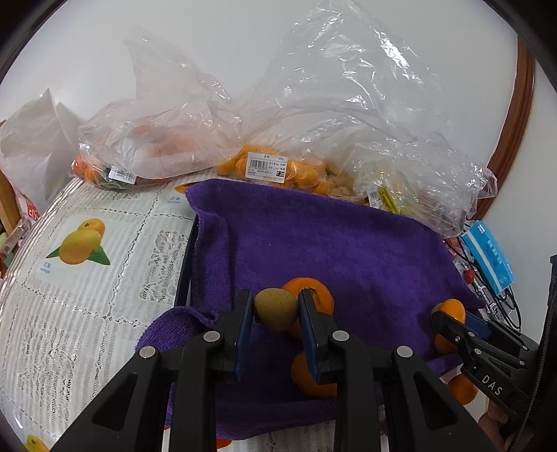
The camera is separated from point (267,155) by 27.4 centimeters.
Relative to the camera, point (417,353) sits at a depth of 15.2 centimeters.
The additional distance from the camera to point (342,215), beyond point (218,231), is 7.2 centimeters.
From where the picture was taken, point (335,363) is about 6.8 centimeters away.
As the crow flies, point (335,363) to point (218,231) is 14.0 centimeters.
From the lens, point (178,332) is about 9.9 centimeters away.
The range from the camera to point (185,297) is 12.7 centimeters.
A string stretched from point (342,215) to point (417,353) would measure 17.9 centimeters.
